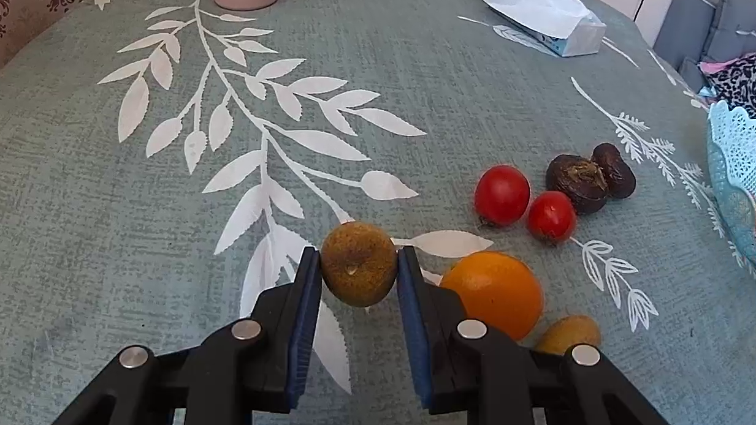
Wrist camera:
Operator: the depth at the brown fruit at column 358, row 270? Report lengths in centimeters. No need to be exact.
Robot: From the viewpoint of this photo, the brown fruit at column 358, row 270 is 11 centimeters away.
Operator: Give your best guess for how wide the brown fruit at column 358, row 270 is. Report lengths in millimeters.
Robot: A grasp on the brown fruit at column 358, row 270 requires a jaw opening of about 23 millimeters.
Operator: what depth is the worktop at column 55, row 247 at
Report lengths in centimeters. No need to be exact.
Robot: The estimated depth of the worktop at column 55, row 247 from the camera is 12 centimeters.
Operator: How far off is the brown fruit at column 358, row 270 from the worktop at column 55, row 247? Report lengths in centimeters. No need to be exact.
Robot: Going straight from the worktop at column 55, row 247 to the brown fruit at column 358, row 270 covers 13 centimeters.
